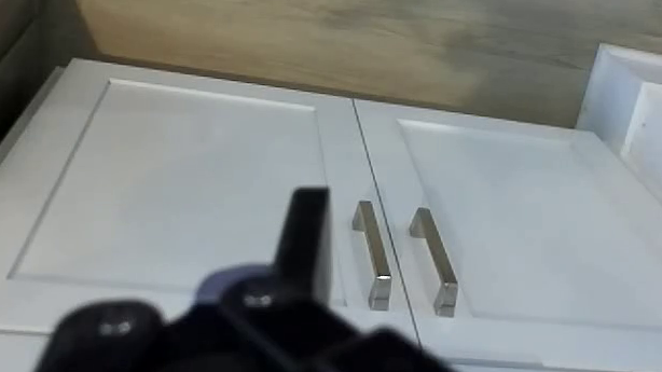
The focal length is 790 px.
what is distance of the spot at pixel (267, 290) to the camera
A) 11.8 centimeters
B) 5.4 centimeters
A
what depth is the spot at pixel (69, 37) at
A) 119.4 centimeters
B) 184.9 centimeters
A
The spot at pixel (12, 180) — depth?
A) 78.4 centimeters
B) 177.0 centimeters
C) 265.9 centimeters
D) 117.8 centimeters
A
Nearer to camera: the spot at pixel (140, 223), or the spot at pixel (441, 97)?
A) the spot at pixel (441, 97)
B) the spot at pixel (140, 223)
B
What's the range from the camera to the spot at pixel (38, 123)?
A) 313.9 centimeters
B) 207.4 centimeters
C) 90.6 centimeters
D) 137.1 centimeters
C
